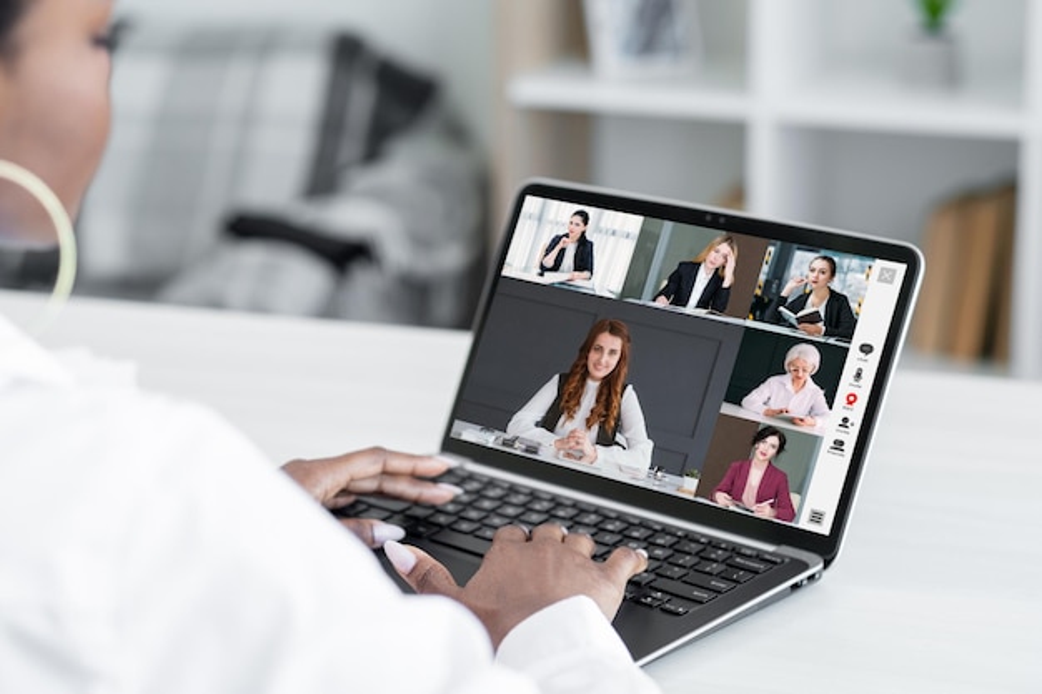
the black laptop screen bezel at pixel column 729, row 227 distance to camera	1.33 m.
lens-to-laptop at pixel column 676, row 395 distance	1.30 m.
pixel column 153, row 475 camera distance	0.90 m.
